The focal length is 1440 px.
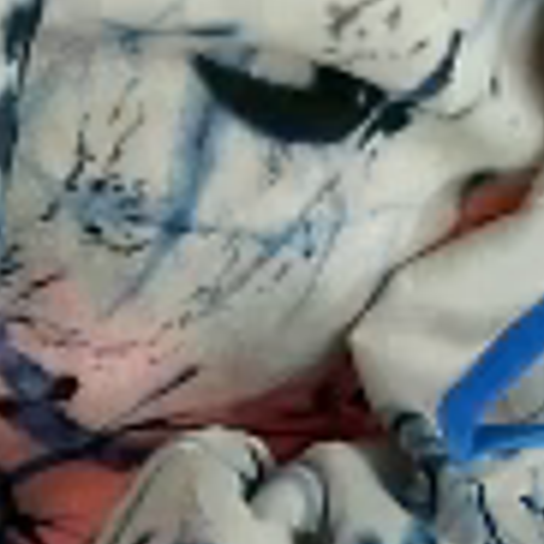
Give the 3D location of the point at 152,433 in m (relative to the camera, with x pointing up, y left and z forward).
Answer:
(-0.028, 0.021, 0.249)

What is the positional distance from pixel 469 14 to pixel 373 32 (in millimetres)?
17

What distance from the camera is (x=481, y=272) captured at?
268 millimetres

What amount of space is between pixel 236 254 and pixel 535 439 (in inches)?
4.27

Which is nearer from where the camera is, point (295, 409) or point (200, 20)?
point (200, 20)

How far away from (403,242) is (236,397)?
0.041 meters

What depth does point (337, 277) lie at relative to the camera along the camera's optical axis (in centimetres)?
24.9

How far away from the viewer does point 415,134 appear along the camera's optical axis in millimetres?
248

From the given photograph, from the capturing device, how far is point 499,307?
0.894 ft

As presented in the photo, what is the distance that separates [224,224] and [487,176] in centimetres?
5.9

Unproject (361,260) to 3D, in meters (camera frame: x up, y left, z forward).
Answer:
(0.002, -0.016, 0.251)

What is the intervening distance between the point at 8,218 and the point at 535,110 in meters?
0.091

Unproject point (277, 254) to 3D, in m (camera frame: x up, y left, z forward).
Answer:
(0.003, -0.001, 0.238)

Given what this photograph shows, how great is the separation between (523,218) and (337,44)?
76mm

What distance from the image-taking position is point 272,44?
0.666 feet

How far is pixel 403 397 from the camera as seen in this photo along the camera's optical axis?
26.7cm

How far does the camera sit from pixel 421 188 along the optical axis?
25.6 centimetres

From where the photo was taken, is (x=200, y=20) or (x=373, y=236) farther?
(x=373, y=236)

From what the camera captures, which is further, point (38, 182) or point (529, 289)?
point (529, 289)

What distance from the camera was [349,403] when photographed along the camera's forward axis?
271 mm

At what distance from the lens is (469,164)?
0.259 m
